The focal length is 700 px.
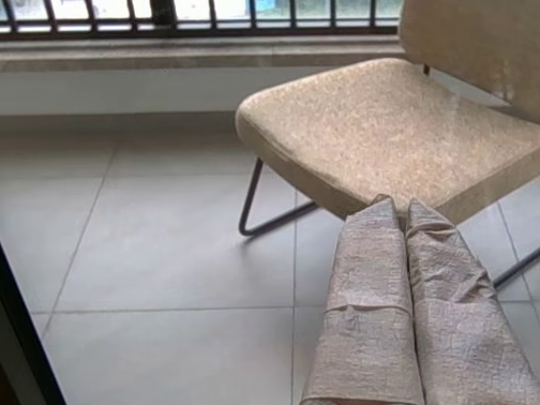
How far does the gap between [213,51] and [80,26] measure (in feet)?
1.467

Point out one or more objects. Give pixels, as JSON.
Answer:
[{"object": "door glass", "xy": [169, 386]}]

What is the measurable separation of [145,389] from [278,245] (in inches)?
21.61

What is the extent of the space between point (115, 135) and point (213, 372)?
106.7 centimetres

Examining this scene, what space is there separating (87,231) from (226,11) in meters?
0.820

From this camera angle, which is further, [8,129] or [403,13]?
[8,129]

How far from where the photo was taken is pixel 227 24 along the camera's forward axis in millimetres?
2279

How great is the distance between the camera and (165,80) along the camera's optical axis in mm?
2296

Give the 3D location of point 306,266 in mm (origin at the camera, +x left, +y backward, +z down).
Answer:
(-103, -1819, 173)

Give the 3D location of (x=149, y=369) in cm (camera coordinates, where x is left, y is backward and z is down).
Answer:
(26.6, -157.6, 38.1)

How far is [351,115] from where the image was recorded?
1640mm

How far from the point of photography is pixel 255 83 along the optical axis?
226.6 centimetres

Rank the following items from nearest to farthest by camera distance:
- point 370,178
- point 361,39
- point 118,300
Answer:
point 370,178, point 118,300, point 361,39

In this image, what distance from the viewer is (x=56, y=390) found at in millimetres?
895

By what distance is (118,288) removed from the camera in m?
1.797

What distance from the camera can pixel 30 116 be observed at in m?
2.408

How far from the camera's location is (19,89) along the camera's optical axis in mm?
2348
